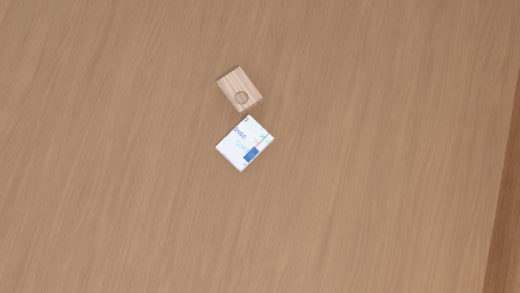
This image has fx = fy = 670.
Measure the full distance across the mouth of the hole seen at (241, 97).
24 millimeters

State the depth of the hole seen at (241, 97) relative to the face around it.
10 millimeters

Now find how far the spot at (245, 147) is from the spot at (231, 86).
107 millimeters

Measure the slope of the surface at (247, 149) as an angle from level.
0°

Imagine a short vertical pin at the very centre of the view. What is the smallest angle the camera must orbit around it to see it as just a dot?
15°

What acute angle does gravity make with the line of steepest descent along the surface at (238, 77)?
90°

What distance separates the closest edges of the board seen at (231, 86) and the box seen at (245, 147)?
8 millimeters

